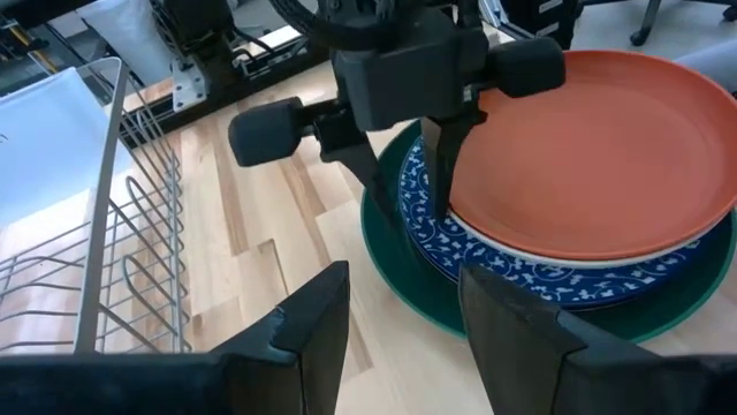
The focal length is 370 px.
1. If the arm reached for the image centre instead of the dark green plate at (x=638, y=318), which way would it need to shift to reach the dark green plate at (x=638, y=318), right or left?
right
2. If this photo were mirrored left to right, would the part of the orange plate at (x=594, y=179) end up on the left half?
yes
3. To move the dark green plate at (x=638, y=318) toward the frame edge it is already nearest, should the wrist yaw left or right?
left
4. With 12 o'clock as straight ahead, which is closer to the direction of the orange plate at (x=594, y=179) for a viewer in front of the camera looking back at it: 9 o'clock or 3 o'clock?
9 o'clock
